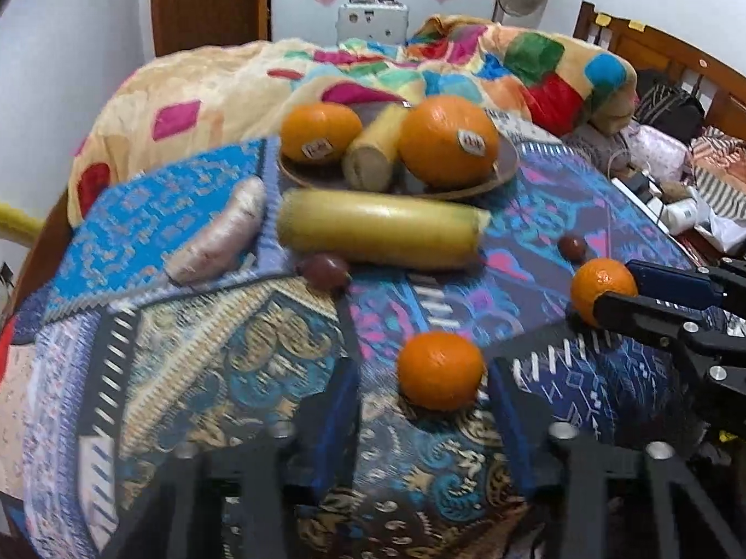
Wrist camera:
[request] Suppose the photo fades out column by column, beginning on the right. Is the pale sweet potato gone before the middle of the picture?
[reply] No.
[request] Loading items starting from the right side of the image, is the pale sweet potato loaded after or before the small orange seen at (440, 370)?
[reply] After.
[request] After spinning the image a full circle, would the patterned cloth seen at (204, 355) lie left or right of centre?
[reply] Left.
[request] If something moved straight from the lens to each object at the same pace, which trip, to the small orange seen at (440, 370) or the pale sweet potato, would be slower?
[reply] The pale sweet potato.
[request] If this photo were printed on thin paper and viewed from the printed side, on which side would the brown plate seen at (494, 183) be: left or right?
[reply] Right.
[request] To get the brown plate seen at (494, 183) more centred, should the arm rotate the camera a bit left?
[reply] No.
